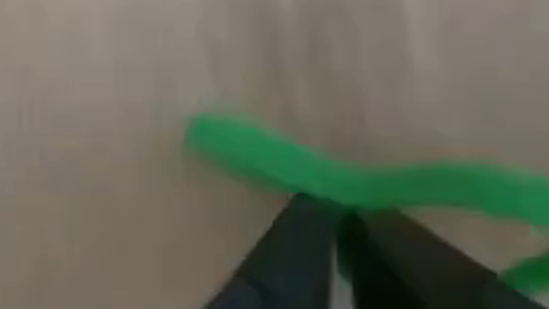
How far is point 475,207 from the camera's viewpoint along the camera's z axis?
107mm

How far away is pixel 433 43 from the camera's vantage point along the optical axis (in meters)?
0.104

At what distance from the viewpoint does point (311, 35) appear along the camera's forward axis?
0.104 metres

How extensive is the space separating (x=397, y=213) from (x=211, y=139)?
0.032 metres

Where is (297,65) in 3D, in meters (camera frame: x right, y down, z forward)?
(0.004, -0.015, 0.105)

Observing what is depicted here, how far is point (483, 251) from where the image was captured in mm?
108

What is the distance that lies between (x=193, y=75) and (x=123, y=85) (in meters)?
0.012

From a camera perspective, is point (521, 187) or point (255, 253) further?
point (521, 187)

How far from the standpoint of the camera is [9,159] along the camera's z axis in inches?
4.21

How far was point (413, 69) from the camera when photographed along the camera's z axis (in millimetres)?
105

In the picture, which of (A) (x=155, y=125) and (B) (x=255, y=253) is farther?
(A) (x=155, y=125)

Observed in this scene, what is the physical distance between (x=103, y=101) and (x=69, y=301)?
0.034m

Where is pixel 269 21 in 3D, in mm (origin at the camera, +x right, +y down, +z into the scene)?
(-1, -22, 104)

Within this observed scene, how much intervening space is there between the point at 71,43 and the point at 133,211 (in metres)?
0.029

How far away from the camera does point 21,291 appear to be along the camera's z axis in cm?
11.0

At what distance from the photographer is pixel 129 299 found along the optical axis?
0.360 feet

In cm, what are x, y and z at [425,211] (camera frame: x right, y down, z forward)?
(2.5, 0.9, 10.8)

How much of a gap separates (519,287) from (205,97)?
2.39 inches

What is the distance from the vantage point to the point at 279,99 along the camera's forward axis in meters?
0.105

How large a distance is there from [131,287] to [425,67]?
60mm

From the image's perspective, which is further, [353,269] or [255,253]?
[353,269]
